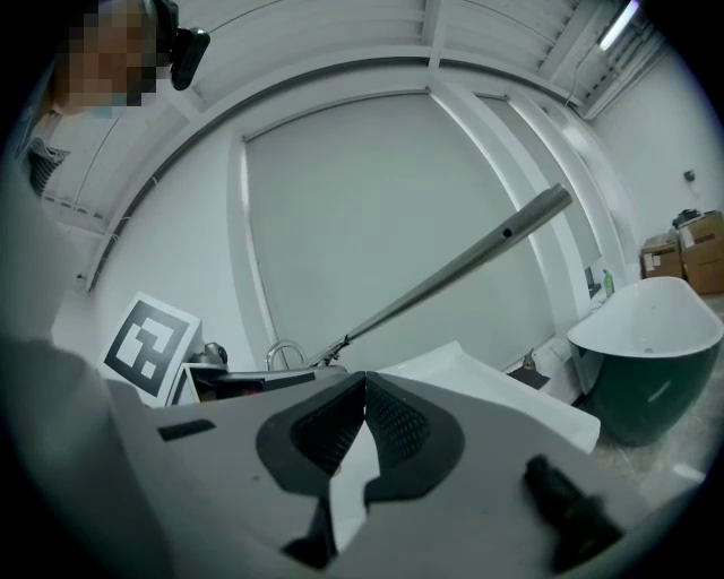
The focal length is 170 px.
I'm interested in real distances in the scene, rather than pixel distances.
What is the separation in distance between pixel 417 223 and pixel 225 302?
987 millimetres

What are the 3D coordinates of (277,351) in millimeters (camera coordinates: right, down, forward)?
(-250, 184, 449)

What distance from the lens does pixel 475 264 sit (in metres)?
0.060

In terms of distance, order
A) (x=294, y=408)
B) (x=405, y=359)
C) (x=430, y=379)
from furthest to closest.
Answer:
(x=405, y=359) > (x=430, y=379) > (x=294, y=408)

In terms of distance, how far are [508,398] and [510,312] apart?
71.9 centimetres

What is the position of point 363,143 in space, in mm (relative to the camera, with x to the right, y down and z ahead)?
(-1, -894, 868)

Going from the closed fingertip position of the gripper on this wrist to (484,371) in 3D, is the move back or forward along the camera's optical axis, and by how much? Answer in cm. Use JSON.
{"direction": "forward", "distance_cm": 26.6}

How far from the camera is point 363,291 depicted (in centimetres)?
79.5

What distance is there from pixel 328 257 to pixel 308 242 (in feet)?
0.444

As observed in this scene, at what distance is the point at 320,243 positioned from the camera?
0.821m

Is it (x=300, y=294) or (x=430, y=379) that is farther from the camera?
(x=300, y=294)

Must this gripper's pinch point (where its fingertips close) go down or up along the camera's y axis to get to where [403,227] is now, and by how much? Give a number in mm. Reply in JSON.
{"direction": "up", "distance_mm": 353}

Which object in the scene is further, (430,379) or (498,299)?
(498,299)

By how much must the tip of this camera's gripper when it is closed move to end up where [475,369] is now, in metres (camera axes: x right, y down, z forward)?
(0.327, 0.180, 0.306)

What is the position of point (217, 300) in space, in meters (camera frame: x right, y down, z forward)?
(-0.671, 0.057, 0.645)

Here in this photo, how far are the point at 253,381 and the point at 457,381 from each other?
1.702 ft

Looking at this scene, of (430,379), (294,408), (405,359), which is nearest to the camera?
(294,408)

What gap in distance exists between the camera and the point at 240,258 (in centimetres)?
72.9

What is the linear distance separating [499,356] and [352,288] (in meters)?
0.872

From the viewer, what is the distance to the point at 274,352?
438 millimetres

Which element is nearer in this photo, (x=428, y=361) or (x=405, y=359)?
(x=428, y=361)

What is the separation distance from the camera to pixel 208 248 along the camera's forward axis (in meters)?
0.675

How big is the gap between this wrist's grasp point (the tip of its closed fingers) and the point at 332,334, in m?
0.711

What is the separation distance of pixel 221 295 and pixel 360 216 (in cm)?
76.7

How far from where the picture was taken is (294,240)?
2.717 feet

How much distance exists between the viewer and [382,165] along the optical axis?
0.849m

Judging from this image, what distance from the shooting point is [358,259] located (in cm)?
80.8
